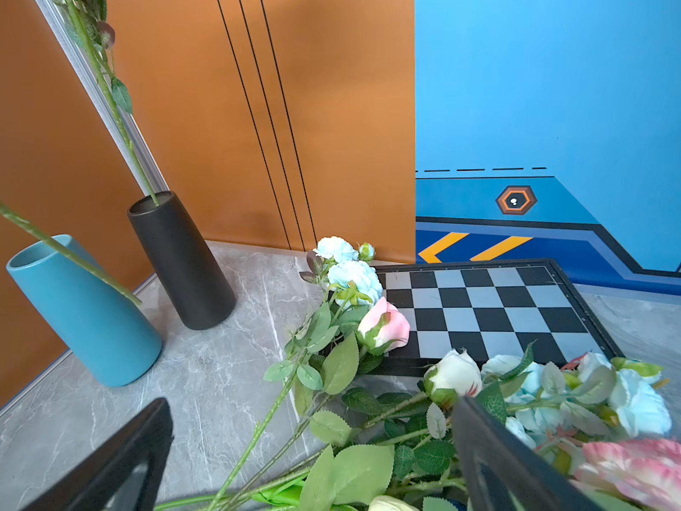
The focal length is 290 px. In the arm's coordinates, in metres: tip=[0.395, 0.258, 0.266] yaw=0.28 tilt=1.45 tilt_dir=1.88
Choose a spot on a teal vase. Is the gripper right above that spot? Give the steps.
Teal vase: pixel (84, 313)
Going straight down, the gripper lands: below the image
Error right in the image ≈ -0.328 m
Error up in the image ≈ 0.209 m
Image right, in the arm's axes = (cos(yaw), sin(yaw)) = (cos(0.28), sin(0.28)) = (0.961, 0.276)
Image up, in the arm's axes = (-sin(yaw), cos(yaw)) = (-0.276, 0.961)
Move = error right × image right + error up × image up = -0.328 × (0.961, 0.276) + 0.209 × (-0.276, 0.961) = (-0.373, 0.110) m
Target = tip + move = (0.395, 0.258) + (-0.373, 0.110) = (0.022, 0.368) m
Distance to move = √((-0.373)² + 0.110²) = 0.389 m
Lined up (within 0.02 m)? 0.389 ≥ 0.02, so no
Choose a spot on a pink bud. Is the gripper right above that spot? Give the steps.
Pink bud: pixel (385, 325)
Going straight down, the gripper lands: below the image
Error right in the image ≈ 0.045 m
Error up in the image ≈ 0.174 m
Image right, in the arm's axes = (cos(yaw), sin(yaw)) = (cos(0.28), sin(0.28)) = (0.961, 0.276)
Image up, in the arm's axes = (-sin(yaw), cos(yaw)) = (-0.276, 0.961)
Move = error right × image right + error up × image up = 0.045 × (0.961, 0.276) + 0.174 × (-0.276, 0.961) = (-0.005, 0.180) m
Target = tip + move = (0.395, 0.258) + (-0.005, 0.180) = (0.390, 0.438) m
Distance to move = √((-0.005)² + 0.180²) = 0.180 m
Lined up (within 0.02 m)? 0.180 ≥ 0.02, so no
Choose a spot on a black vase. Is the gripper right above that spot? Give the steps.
Black vase: pixel (182, 265)
Going straight down, the gripper lands: below the image
Error right in the image ≈ -0.226 m
Error up in the image ≈ 0.288 m
Image right, in the arm's axes = (cos(yaw), sin(yaw)) = (cos(0.28), sin(0.28)) = (0.961, 0.276)
Image up, in the arm's axes = (-sin(yaw), cos(yaw)) = (-0.276, 0.961)
Move = error right × image right + error up × image up = -0.226 × (0.961, 0.276) + 0.288 × (-0.276, 0.961) = (-0.297, 0.214) m
Target = tip + move = (0.395, 0.258) + (-0.297, 0.214) = (0.098, 0.472) m
Distance to move = √((-0.297)² + 0.214²) = 0.366 m
Lined up (within 0.02 m)? 0.366 ≥ 0.02, so no
